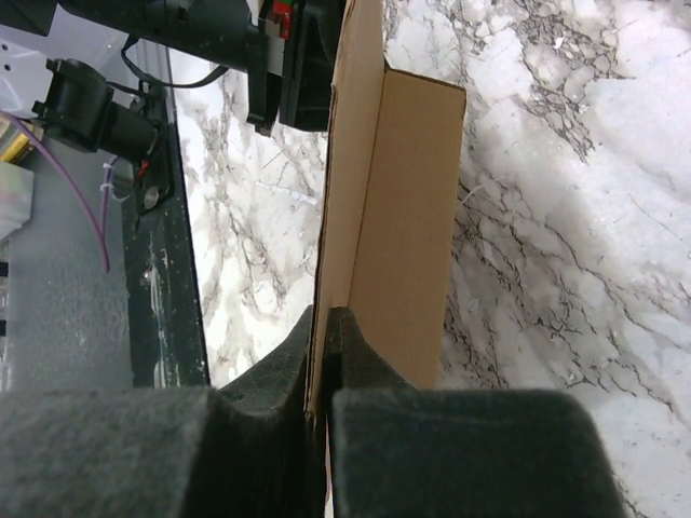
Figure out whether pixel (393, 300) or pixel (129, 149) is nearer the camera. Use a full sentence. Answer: Between pixel (129, 149) and pixel (393, 300), the one that comes first in depth is pixel (393, 300).
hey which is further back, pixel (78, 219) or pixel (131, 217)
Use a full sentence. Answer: In this photo, of pixel (78, 219) and pixel (131, 217), the more distant one is pixel (78, 219).
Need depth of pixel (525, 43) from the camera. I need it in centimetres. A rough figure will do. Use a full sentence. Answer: Seen from the camera, pixel (525, 43) lies at a depth of 31cm.
